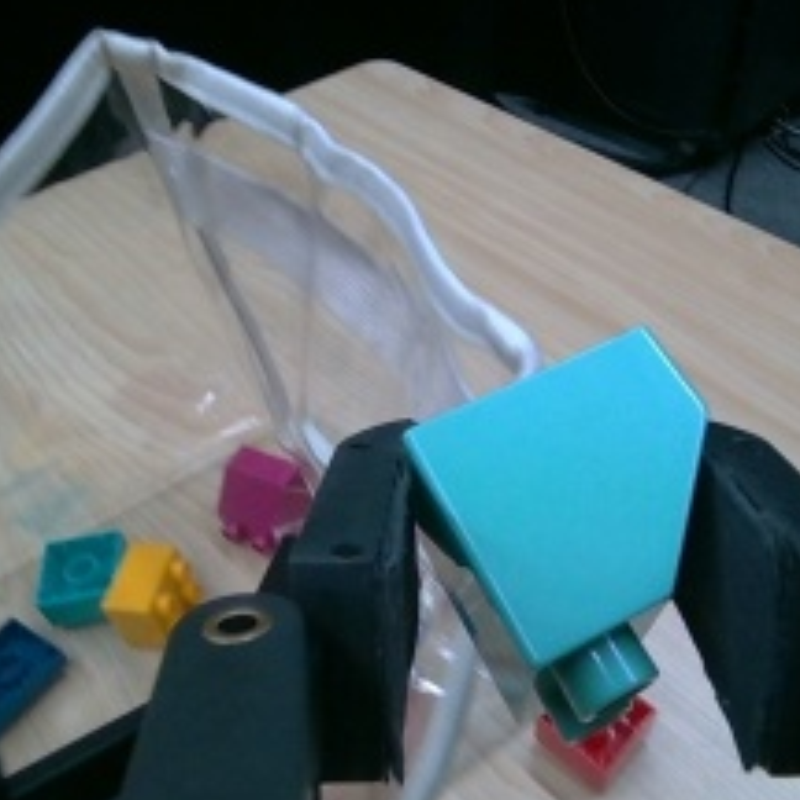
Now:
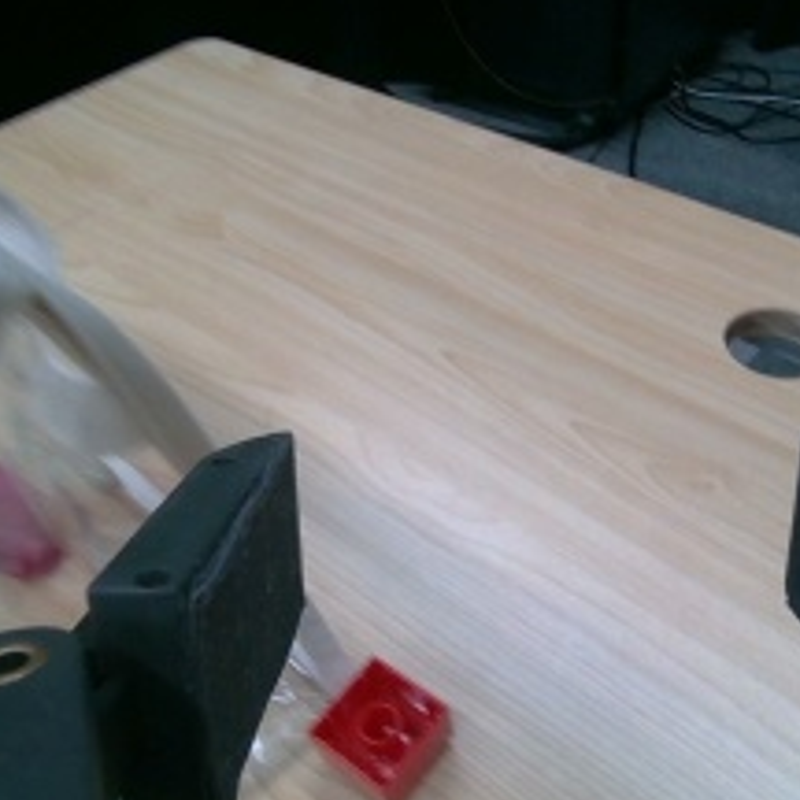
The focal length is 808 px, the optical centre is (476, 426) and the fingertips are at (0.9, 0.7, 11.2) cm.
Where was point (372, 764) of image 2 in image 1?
[582, 752]
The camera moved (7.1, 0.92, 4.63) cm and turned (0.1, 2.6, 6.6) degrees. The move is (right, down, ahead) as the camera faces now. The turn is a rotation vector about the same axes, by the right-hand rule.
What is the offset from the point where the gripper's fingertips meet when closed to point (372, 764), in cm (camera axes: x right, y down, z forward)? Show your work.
Match in image 1: (582, 752)
Lens distortion: small
With the camera's turn undone = (582, 752) rotated by (-0.1, -2.6, -6.6) degrees = (582, 740)
Disparity in x = 582 − 372 = 210 px
Pixels from centre = 582 − 476 = 106 px
Depth = (focal length × move right − pixels from centre × move ahead) ÷ disparity = (808 × 7.1 − 106 × 4.63) ÷ 210 = (5736.8 − 490.78) ÷ 210 = 5246.02 ÷ 210 = 25.0 cm
Right of the camera = (x − centre x) × depth ÷ focal length = (372 − 476) × 25.0 ÷ 808 = -3.2 cm
Down from the camera = (y − centre y) × depth ÷ focal length = (764 − 426) × 25.0 ÷ 808 = 10.5 cm
From the fingertips = (right, down, depth) − fingertips = (-3.2, 10.5, 25.0) − (0.9, 0.7, 11.2) = (-4.1, 9.8, 13.8) cm
Between the fingers? no
